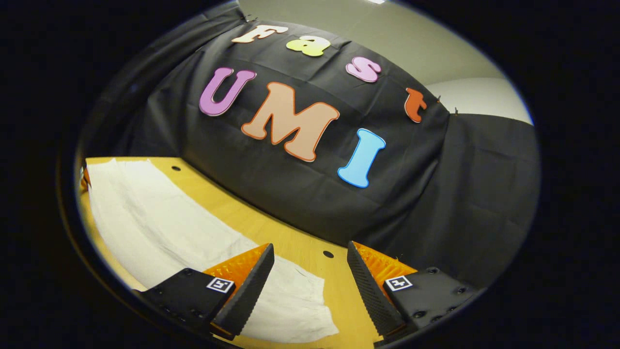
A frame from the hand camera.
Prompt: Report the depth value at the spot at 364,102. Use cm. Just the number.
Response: 64.8

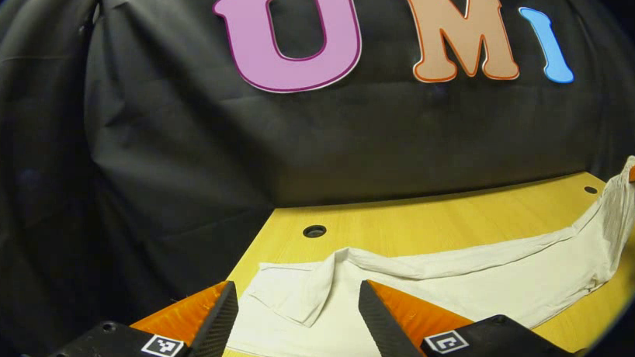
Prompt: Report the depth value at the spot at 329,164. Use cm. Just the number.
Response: 56.9

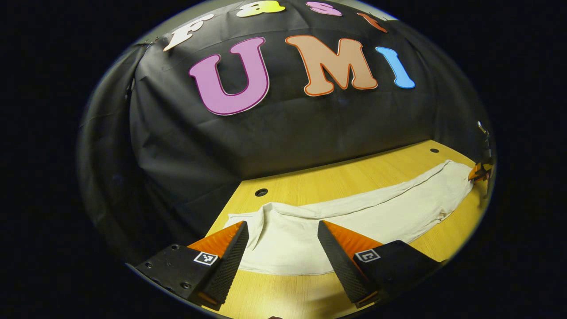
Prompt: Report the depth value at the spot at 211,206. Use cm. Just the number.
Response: 62.4

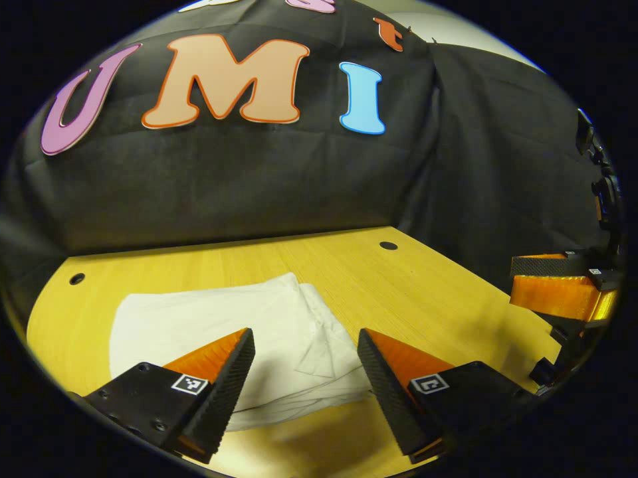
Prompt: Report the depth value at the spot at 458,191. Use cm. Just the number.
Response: 64.6

